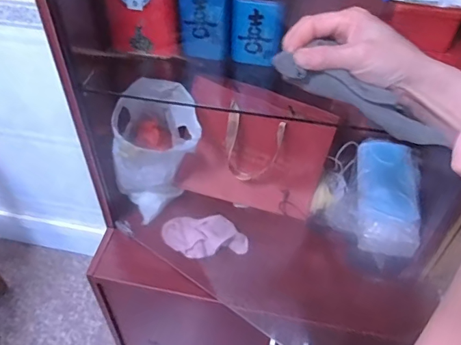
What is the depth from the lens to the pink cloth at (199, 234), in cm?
85.8
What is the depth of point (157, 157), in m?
0.774
